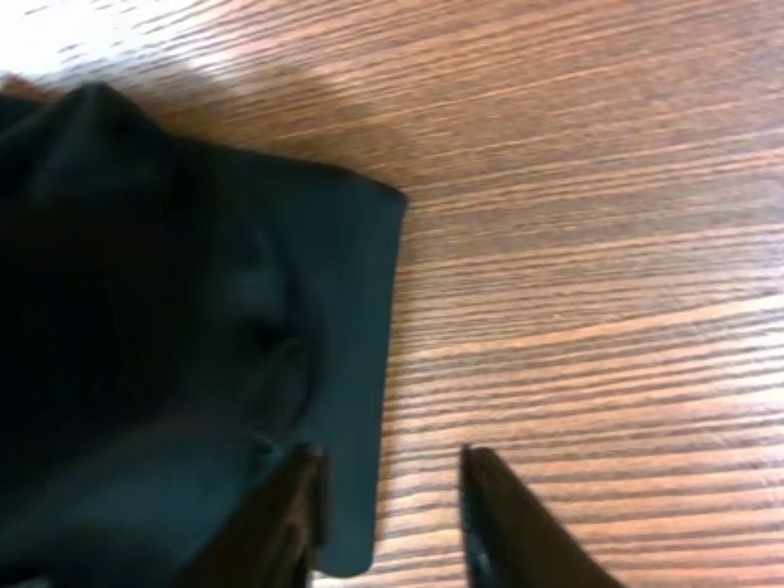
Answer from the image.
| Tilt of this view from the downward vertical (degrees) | 23 |
